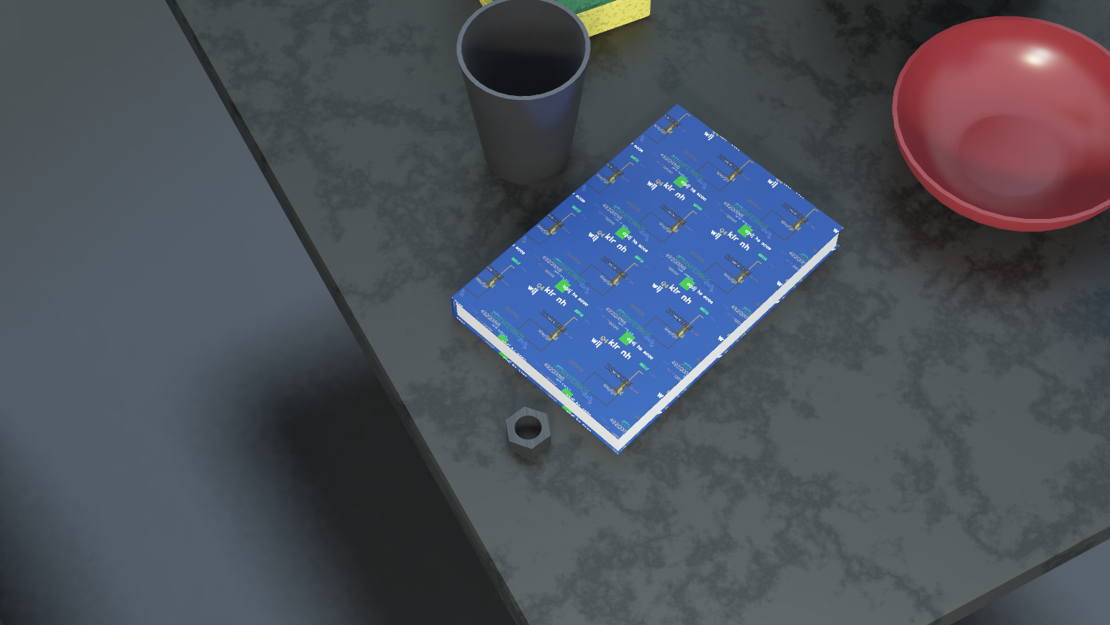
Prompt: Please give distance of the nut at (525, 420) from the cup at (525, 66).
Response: 0.25 m

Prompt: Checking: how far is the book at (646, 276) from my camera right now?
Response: 1.21 m

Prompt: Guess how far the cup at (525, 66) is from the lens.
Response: 1.26 m

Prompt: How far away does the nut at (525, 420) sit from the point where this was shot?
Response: 1.17 m

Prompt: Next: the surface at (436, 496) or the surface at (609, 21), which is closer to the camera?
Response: the surface at (609, 21)

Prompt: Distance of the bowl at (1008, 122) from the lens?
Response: 1.29 m

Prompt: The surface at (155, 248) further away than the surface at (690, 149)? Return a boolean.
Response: true

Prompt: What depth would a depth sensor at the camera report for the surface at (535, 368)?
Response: 1.17 m

